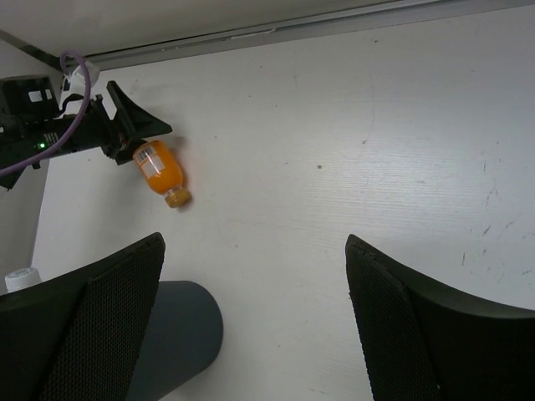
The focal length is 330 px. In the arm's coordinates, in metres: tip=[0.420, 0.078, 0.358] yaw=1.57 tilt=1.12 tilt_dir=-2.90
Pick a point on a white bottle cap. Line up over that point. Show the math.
White bottle cap: pixel (21, 279)
Going straight down, the gripper lands at: (373, 256)
Gap right in the image ≈ -0.321 m
Gap up in the image ≈ -0.030 m
Image right, in the arm's axes = (cos(yaw), sin(yaw)) = (cos(1.57), sin(1.57)) = (0.001, 1.000)
Image up, in the arm's axes = (-sin(yaw), cos(yaw)) = (-1.000, 0.001)
Move = gap right * image right + gap up * image up = -0.321 * (0.001, 1.000) + (-0.030) * (-1.000, 0.001) = (0.030, -0.321) m
New position = tip + move = (0.420, 0.078) + (0.030, -0.321) = (0.450, -0.243) m
Length of the move = sqrt(0.030^2 + (-0.321)^2) = 0.322 m
Lined up before the move (within 0.02 m)? 0.322 >= 0.02, so no
